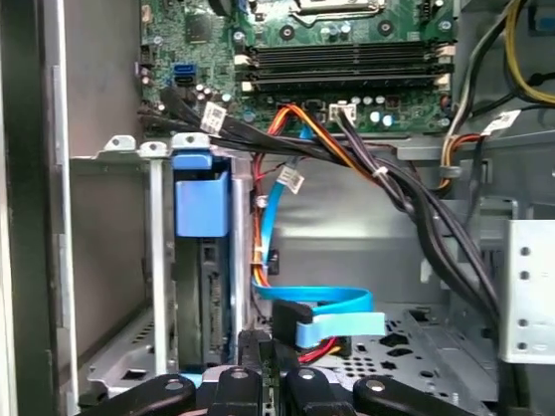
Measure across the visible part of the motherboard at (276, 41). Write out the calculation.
Actual size ≈ 24.0 cm
Edges: (141, 41), (453, 41)
Size in pixels = 453 - 141 = 312 px
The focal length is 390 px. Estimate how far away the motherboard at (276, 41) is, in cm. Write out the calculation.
Depth = focal length * actual size / size in pixels = 390 * 24.0 / 312 = 30.0 cm
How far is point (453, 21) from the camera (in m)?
0.292
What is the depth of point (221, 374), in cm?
11.4
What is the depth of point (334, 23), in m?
0.303
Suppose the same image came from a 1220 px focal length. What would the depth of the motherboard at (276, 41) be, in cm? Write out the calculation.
Depth = focal length * actual size / size in pixels = 1220 * 24.0 / 312 = 93.8 cm
